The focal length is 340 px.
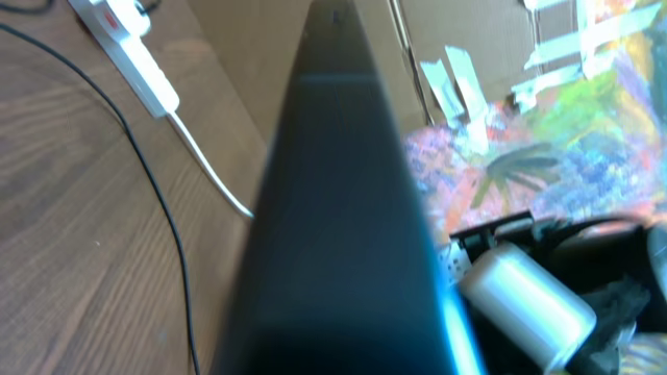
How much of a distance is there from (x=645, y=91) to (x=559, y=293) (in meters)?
1.12

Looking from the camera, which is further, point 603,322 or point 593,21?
point 593,21

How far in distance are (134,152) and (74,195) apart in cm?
11.4

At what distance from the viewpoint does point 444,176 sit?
1.05 metres

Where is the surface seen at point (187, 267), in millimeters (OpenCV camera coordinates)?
(-192, 103, 440)

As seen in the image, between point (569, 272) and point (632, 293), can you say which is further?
point (569, 272)

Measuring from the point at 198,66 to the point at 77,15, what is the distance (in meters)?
0.30

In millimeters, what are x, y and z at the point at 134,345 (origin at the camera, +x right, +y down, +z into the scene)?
(-39, 31, 66)

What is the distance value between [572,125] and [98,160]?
1155mm

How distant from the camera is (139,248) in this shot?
1.225 ft

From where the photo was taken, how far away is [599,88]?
0.94 meters

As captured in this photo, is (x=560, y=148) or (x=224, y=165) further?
(x=560, y=148)

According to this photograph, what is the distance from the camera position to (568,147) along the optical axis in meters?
1.03

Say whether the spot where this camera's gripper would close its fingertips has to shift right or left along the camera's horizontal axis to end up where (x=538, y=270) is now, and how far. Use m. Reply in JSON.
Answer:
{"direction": "right", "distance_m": 0.126}

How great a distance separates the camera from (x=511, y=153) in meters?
1.03

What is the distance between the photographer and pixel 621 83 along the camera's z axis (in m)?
0.93

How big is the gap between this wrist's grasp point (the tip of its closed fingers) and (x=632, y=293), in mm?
173

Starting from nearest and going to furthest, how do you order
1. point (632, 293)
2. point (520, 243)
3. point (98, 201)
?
point (632, 293) < point (520, 243) < point (98, 201)

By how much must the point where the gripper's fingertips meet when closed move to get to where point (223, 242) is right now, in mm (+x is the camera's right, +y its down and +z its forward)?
(-179, 54, 454)

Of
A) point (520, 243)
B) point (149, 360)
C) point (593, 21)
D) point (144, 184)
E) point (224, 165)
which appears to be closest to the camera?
point (149, 360)

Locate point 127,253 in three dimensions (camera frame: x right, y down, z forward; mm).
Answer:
(-219, 69, 356)

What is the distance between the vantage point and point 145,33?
55.0 centimetres

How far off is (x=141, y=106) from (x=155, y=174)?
0.10m

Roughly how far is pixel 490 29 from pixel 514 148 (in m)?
0.36

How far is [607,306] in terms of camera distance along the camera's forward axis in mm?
179

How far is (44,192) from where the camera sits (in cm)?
29.4

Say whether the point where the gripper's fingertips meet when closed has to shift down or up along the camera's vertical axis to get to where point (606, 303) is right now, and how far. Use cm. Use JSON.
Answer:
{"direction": "down", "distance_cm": 2.8}
